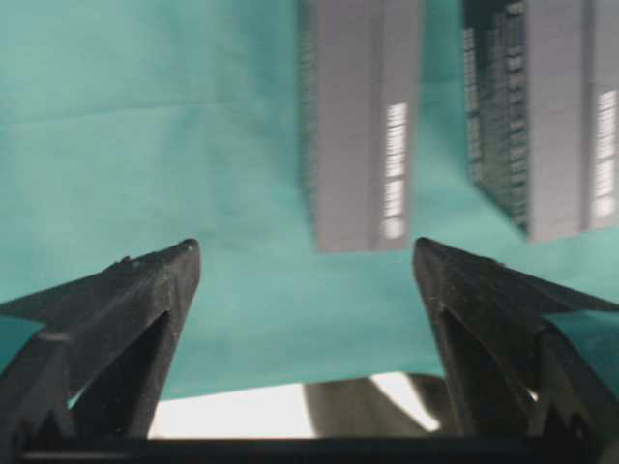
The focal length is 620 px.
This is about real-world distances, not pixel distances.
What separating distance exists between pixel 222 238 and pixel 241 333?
8.1 cm

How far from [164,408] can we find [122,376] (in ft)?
1.254

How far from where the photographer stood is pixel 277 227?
1.395ft

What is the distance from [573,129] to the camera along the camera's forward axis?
13.03 inches

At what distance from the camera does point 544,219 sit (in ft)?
1.155

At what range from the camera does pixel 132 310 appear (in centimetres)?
11.7

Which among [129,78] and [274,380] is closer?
[129,78]

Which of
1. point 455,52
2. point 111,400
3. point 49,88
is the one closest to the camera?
point 111,400

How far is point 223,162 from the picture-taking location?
399 millimetres

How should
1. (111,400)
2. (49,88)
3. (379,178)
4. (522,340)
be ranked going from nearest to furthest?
(522,340) < (111,400) < (379,178) < (49,88)

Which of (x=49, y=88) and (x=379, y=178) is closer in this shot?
(x=379, y=178)

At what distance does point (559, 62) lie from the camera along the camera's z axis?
31.3 cm

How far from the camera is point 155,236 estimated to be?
16.38 inches

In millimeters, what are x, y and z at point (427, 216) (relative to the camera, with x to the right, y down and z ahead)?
(90, -8, 437)

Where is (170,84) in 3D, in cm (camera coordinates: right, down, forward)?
(-7.8, -8.6, 37.2)

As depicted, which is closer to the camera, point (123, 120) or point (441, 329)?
point (441, 329)

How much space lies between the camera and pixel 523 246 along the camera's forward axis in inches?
18.12

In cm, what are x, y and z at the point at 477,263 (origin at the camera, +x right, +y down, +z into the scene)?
(3.9, 0.8, 13.7)

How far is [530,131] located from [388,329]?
7.94 inches

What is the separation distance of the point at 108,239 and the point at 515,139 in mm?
264

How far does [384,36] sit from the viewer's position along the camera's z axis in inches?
11.47

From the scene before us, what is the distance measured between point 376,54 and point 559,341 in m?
0.225
